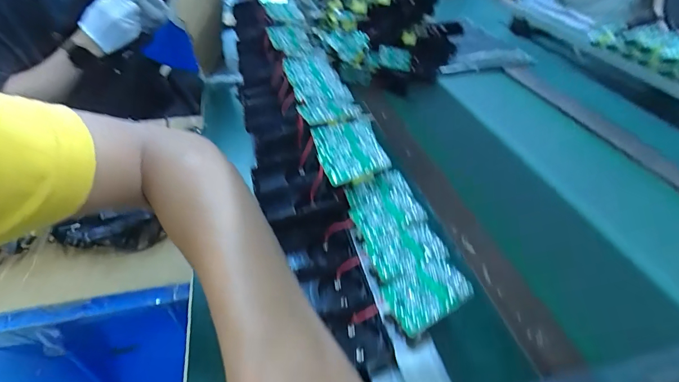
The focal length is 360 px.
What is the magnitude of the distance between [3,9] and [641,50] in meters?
1.207

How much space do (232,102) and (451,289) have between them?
1.998 feet

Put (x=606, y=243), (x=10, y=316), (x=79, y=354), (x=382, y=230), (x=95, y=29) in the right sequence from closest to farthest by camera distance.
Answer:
(x=382, y=230) → (x=10, y=316) → (x=79, y=354) → (x=606, y=243) → (x=95, y=29)

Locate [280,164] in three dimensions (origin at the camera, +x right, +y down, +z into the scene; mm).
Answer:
(-62, -28, 376)

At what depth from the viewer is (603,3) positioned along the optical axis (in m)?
1.191

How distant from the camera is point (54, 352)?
0.401 meters

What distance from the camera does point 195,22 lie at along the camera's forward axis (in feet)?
2.520

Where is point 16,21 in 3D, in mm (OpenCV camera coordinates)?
(-627, -329, 692)

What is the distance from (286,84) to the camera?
1.632ft

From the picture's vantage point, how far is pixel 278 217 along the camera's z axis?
0.320 metres

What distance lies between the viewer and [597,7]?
3.955 ft

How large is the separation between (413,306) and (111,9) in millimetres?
769

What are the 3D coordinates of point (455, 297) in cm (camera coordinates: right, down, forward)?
(8.6, 7.9, 26.4)

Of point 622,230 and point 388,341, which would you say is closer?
point 388,341

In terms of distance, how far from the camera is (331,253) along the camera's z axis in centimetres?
32.0

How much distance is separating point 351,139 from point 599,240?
36.8 centimetres

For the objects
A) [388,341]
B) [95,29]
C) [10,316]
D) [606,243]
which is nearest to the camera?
[388,341]

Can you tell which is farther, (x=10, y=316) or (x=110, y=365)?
(x=110, y=365)

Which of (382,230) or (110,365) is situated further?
(110,365)

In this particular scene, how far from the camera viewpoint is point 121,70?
0.824 m

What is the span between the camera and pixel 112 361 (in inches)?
18.11

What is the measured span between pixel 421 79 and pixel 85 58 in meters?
0.695

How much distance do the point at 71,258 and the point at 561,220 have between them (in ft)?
2.111
